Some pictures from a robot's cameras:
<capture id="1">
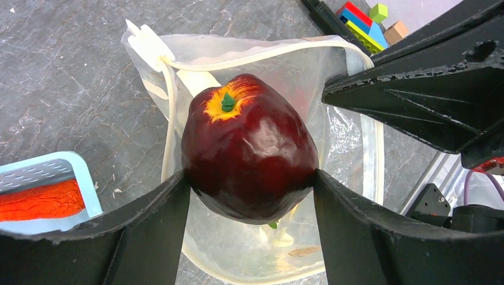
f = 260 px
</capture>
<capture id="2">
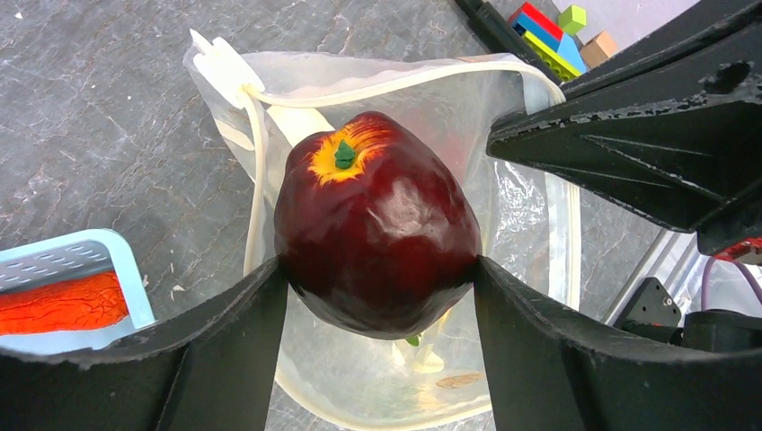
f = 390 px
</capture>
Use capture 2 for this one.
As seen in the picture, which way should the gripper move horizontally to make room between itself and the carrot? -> right
